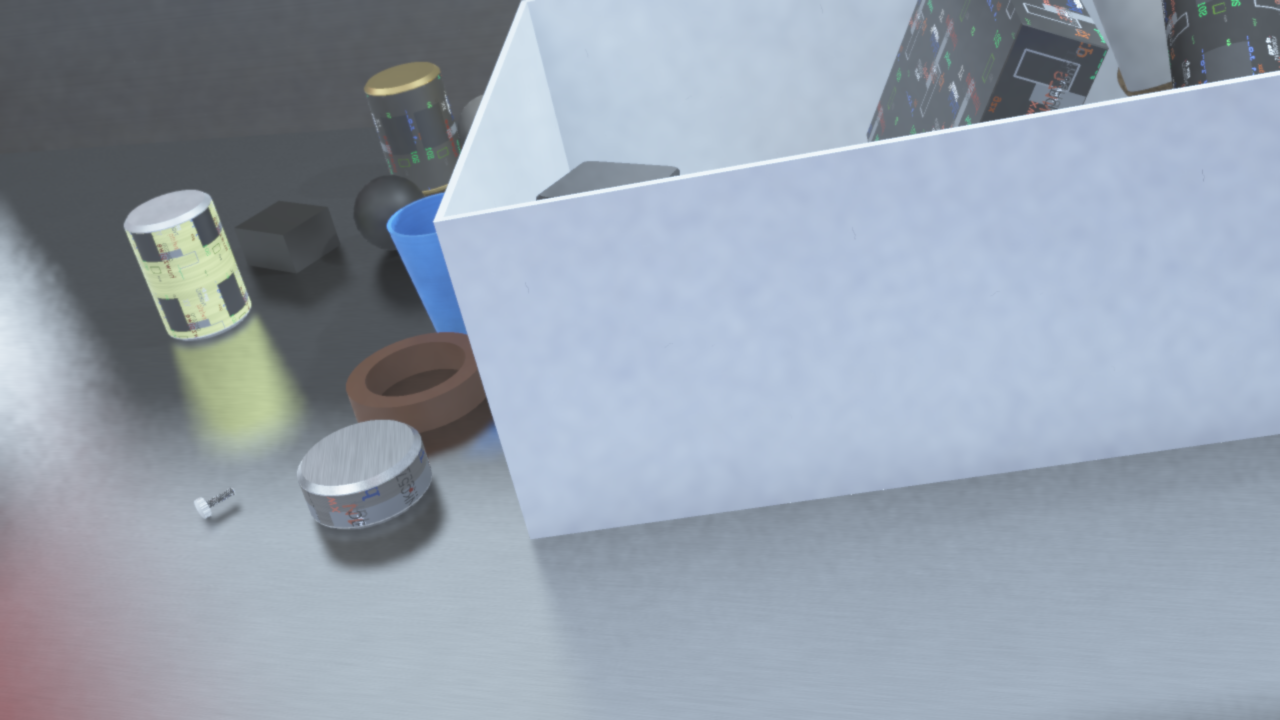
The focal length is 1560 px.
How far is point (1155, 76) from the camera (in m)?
1.064
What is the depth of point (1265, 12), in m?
0.904
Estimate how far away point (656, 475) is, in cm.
93.9
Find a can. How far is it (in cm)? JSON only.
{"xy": [188, 265], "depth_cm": 129.0}
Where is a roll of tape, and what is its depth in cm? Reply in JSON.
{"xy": [410, 363], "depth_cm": 118.4}
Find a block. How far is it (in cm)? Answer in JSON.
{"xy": [287, 236], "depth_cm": 139.1}
